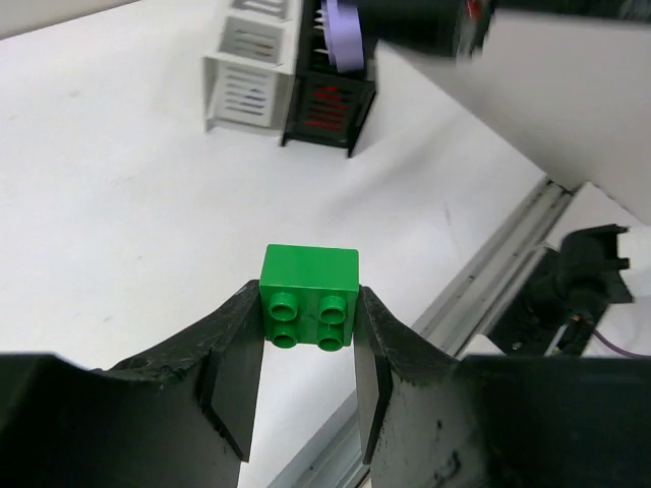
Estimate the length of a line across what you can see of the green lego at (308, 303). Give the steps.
True size ~ 3.5 cm
Opposite edges: (306, 343), (311, 247)
Size in pixels = sqrt((311 - 306)**2 + (343 - 247)**2) = 96 px
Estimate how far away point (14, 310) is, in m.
0.407
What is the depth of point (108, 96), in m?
0.566
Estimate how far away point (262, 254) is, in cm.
50.0
